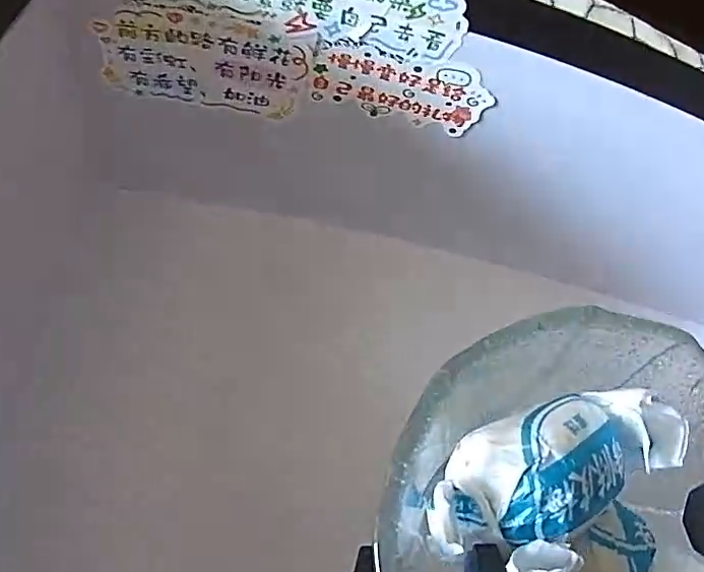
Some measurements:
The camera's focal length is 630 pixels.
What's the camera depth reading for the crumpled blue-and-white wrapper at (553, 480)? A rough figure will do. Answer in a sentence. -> The depth at the crumpled blue-and-white wrapper at (553, 480) is 0.11m.
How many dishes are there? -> Just one.
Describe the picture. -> A clear dish holding wrapped items sits at the lower right of a pale, dark-rimmed tray or box, with colourful stickers of Chinese writing on its side at the top and dark gripper tips at the bottom edge.
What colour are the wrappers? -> The wrappers are white and blue.
